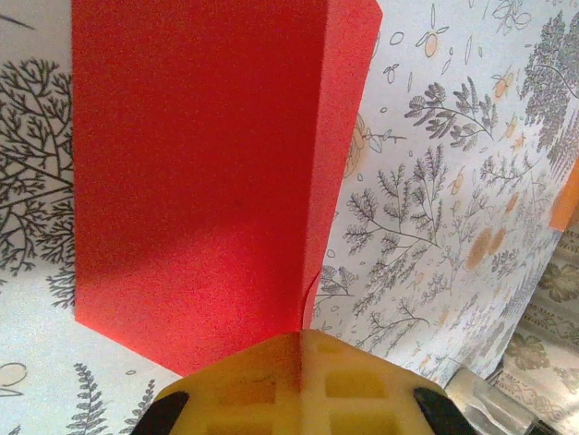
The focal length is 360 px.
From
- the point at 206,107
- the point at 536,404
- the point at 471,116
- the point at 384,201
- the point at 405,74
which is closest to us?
the point at 206,107

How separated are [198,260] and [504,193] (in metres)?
0.287

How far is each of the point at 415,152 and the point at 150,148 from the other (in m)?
0.137

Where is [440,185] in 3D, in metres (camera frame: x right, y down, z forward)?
(0.089, -0.019, 0.211)

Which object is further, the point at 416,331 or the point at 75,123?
the point at 416,331

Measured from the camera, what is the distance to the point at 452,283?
29.3 cm

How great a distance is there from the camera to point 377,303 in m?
0.217

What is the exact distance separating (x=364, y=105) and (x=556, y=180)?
368mm

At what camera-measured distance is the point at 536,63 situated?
0.778 ft

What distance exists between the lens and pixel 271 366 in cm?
7.2

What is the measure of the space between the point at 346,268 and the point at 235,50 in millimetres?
126

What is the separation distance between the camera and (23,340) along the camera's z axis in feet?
0.304

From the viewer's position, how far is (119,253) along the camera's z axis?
0.094 meters

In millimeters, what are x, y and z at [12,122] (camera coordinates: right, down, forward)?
(-58, -20, 75)

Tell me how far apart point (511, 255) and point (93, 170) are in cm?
42.0

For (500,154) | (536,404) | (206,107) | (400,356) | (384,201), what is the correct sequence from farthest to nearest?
(536,404) > (400,356) > (500,154) > (384,201) > (206,107)

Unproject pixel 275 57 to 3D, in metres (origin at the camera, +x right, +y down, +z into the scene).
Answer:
(-0.003, -0.035, 0.078)

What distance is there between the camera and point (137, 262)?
9.5 cm

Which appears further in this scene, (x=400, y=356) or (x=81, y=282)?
(x=400, y=356)

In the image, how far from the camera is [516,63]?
21.7 cm

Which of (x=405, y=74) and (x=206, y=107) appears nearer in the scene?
(x=206, y=107)

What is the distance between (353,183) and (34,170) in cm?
11.4

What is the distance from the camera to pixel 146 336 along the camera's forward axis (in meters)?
0.105
